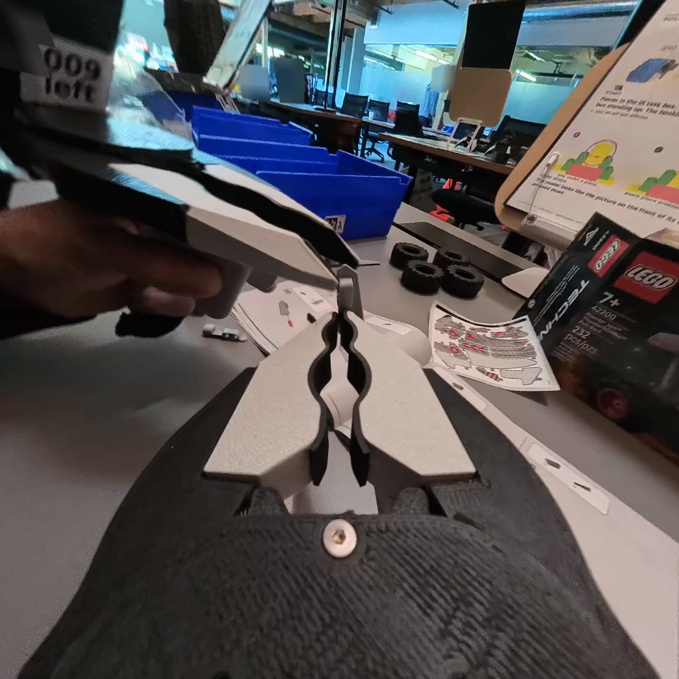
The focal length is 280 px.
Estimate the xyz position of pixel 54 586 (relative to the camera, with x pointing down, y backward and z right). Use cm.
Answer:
(10.7, -12.3, -12.3)

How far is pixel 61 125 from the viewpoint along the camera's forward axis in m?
0.118

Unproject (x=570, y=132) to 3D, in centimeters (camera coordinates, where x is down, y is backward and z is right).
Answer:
(-26.5, -36.4, 29.5)

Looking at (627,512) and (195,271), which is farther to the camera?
(627,512)

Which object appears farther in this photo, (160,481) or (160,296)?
(160,296)

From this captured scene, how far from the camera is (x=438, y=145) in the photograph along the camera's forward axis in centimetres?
182.0

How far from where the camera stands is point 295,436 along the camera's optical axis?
72 mm

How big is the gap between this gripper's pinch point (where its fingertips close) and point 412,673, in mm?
130

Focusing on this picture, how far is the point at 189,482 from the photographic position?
62 millimetres

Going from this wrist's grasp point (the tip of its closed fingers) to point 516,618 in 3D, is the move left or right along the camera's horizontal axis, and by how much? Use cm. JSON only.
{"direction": "right", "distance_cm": 2.6}

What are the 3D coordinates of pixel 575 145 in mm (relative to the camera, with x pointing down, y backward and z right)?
(-244, -358, 297)

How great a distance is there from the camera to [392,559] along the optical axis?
0.047 meters

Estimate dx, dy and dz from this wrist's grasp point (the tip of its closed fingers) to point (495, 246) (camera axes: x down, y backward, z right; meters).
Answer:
(-0.183, -0.452, 0.331)

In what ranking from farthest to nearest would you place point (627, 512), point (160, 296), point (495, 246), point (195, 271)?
point (495, 246)
point (627, 512)
point (160, 296)
point (195, 271)

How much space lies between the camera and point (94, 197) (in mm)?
109

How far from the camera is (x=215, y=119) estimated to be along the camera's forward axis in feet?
2.187

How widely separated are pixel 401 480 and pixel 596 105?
0.523 metres

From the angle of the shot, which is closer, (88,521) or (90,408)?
(88,521)

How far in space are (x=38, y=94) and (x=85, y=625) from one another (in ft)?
0.663

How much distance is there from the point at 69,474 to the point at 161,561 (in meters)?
0.166

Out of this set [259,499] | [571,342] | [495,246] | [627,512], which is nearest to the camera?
[259,499]

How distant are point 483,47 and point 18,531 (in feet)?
7.273

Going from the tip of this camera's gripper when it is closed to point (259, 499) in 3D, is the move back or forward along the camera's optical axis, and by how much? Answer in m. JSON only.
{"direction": "back", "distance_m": 0.094}

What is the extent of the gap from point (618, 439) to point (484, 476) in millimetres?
279

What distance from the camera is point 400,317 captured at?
33.4 cm

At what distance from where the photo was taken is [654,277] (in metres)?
0.213

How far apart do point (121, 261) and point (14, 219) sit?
0.058 m
